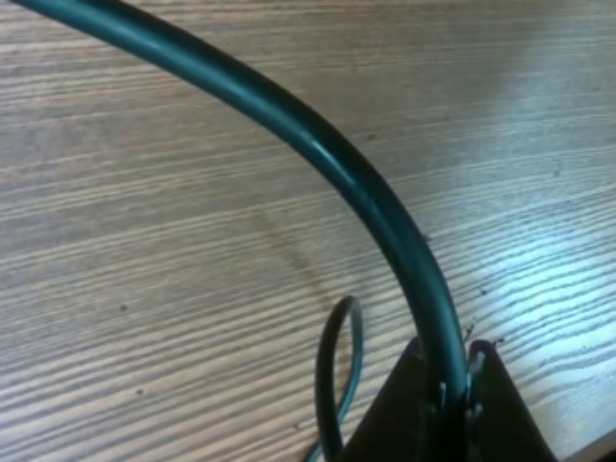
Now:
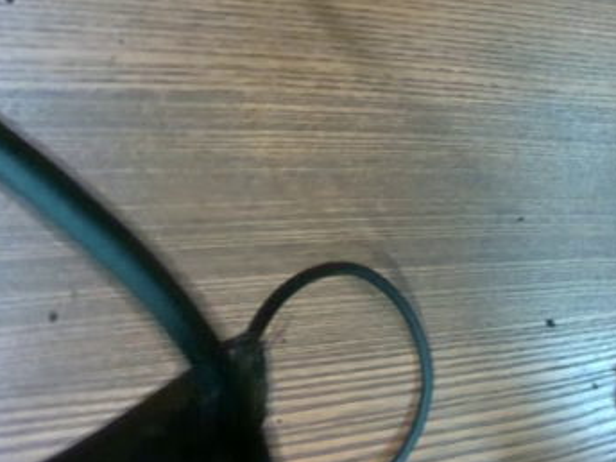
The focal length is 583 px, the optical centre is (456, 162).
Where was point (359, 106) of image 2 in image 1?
hidden
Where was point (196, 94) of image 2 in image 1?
out of view
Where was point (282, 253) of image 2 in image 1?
[96, 214]
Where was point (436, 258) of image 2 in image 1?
[284, 192]
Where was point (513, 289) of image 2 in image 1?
hidden
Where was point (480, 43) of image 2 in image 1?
out of view
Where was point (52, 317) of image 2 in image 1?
out of view
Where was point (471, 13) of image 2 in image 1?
out of view
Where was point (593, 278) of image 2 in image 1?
[463, 185]
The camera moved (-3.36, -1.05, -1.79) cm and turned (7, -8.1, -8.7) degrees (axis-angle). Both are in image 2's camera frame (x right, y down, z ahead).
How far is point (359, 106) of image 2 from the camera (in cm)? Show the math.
In image 1: hidden, so can't triangulate
Depth ≈ 25.5 cm
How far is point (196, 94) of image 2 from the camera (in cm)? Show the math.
In image 1: out of view, so can't triangulate
Depth ≈ 23.0 cm
